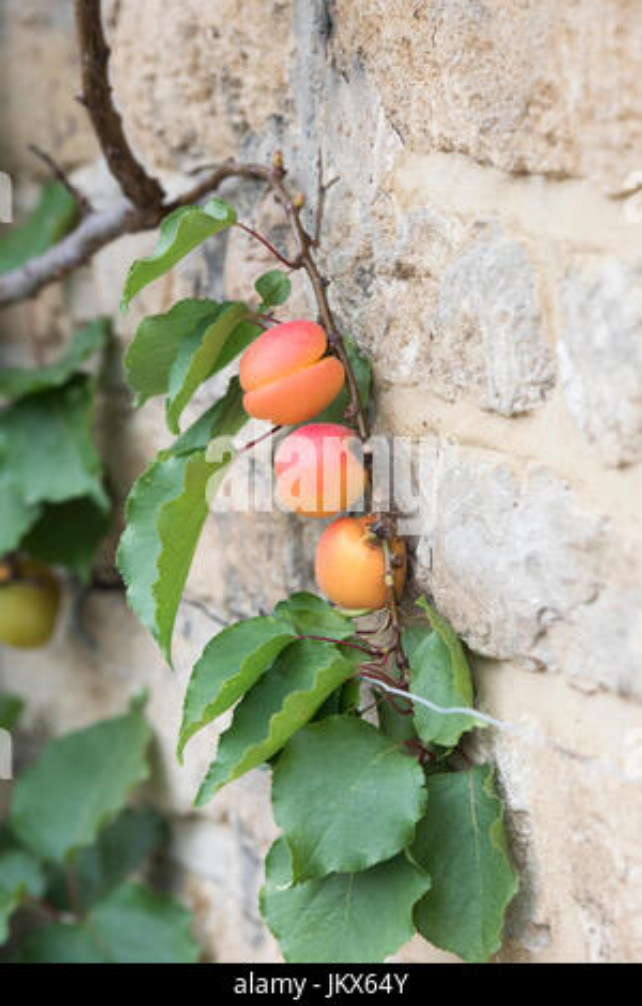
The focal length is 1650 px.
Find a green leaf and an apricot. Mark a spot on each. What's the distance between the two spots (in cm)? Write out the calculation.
Green leaf: at (174, 519), depth ~ 73.6 cm
Apricot: at (289, 373), depth ~ 73.4 cm
Difference across the image ~ 8.3 cm
Depth difference = 73.6 - 73.4 = 0.2 cm
Straight-line distance = sqrt(difference across the image**2 + depth difference**2) = sqrt(8.3**2 + 0.2**2) = 8.3 cm
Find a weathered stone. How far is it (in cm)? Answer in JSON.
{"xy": [493, 328], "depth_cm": 69.7}
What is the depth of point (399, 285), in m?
0.757
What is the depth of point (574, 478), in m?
0.671
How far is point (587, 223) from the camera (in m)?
0.648
